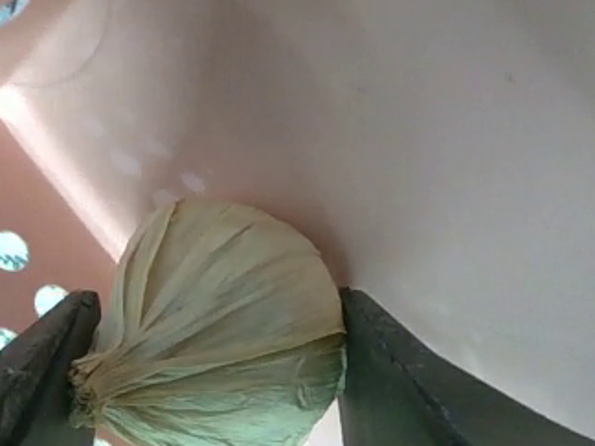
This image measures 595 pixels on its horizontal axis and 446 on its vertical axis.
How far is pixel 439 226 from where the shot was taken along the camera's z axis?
0.14 meters

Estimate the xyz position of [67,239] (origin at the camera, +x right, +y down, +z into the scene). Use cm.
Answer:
(-5.1, 0.4, 17.1)

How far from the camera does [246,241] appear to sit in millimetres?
133

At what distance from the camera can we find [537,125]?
12.5cm

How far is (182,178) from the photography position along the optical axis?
0.532 ft

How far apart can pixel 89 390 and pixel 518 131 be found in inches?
3.02

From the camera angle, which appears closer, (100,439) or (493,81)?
(493,81)

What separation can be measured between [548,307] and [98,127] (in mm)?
94

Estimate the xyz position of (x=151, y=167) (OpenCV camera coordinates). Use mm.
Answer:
(-31, -12, 164)

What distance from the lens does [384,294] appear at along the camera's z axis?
0.15 meters

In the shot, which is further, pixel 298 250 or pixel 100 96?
pixel 100 96

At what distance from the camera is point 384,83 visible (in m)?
0.13

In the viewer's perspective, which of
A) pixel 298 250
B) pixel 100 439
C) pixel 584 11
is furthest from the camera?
pixel 100 439

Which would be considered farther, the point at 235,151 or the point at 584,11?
the point at 235,151

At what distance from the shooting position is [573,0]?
11.4cm

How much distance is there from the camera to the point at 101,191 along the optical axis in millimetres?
173

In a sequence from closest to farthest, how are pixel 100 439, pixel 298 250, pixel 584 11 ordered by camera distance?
pixel 584 11
pixel 298 250
pixel 100 439

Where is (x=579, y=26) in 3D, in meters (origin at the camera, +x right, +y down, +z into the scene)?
(0.039, -0.028, 0.115)

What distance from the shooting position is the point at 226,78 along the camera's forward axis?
14.5cm

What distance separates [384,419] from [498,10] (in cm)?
6.1

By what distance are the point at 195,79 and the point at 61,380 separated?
0.213 feet

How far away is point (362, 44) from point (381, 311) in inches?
1.71

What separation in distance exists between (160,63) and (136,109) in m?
0.01
